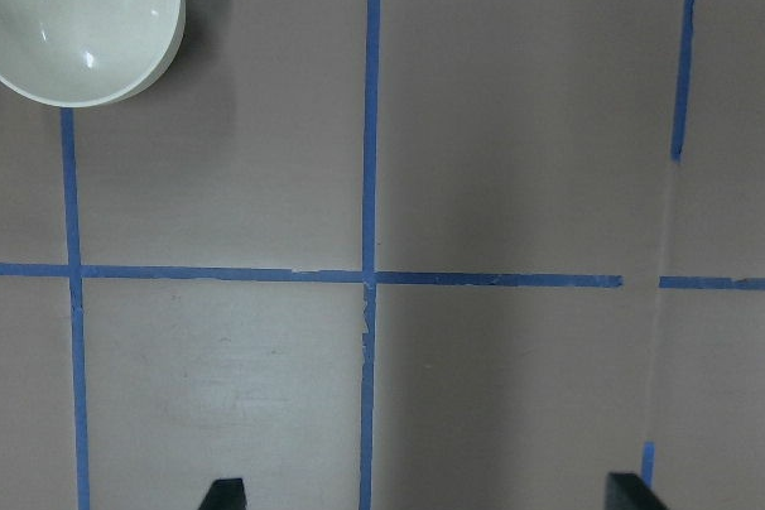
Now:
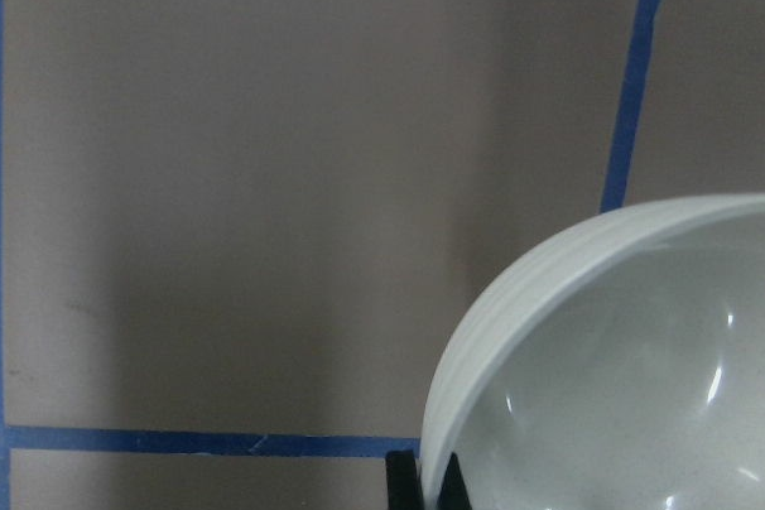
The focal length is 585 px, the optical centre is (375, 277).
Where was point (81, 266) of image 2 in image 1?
[412, 191]
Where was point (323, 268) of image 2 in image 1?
[526, 185]
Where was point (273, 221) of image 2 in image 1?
[501, 163]
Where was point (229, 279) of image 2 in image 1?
[480, 193]
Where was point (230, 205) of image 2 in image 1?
[481, 157]
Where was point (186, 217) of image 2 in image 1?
[460, 164]
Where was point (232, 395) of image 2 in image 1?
[482, 253]
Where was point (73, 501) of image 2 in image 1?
[405, 311]
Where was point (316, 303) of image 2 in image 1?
[523, 203]
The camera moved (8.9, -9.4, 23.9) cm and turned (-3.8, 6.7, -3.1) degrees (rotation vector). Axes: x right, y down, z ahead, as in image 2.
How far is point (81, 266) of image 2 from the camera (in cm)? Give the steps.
Match in image 1: (412, 191)
Lens distortion: small
Without the rotation = (412, 191) rotated by (3.8, -6.7, 3.1) degrees = (349, 151)
Disparity in x = 349 − 81 = 268 px
Pixels from centre = 349 − 375 = -26 px
Depth = (focal length × move right − pixels from centre × move ahead) / disparity = (585 × 8.9 − (-26) × 23.9) / 268 = (5206.5 − (-621.4)) / 268 = 5827.9 / 268 = 21.7 cm
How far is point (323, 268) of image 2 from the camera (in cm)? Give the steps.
Match in image 1: (526, 185)
Lens distortion: small
Without the rotation = (526, 185) rotated by (3.8, -6.7, 3.1) degrees = (462, 154)
Disparity in x = 462 − 323 = 139 px
Pixels from centre = 462 − 375 = 87 px
Depth = (focal length × move right − pixels from centre × move ahead) / disparity = (585 × 8.9 − 87 × 23.9) / 139 = (5206.5 − 2079.3) / 139 = 3127.2 / 139 = 22.5 cm
